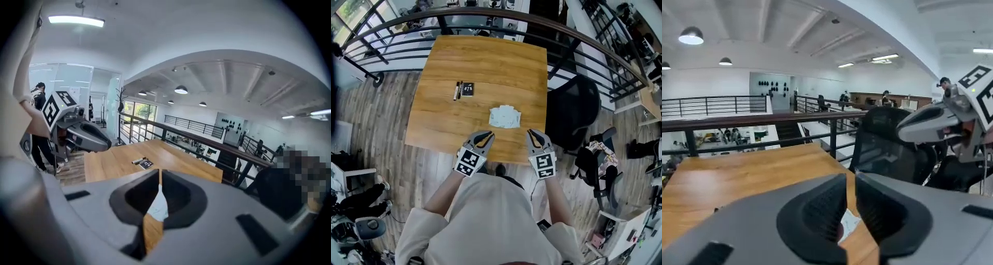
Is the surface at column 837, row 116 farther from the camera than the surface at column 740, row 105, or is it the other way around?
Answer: surface at column 740, row 105
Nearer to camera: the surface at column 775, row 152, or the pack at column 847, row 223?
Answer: pack at column 847, row 223
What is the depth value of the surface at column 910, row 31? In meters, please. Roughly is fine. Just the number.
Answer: 1.5
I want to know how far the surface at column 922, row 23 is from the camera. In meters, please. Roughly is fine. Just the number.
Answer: 1.7
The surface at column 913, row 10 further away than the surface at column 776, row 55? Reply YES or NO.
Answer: NO
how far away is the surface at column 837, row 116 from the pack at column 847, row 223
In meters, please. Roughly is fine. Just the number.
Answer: 1.0
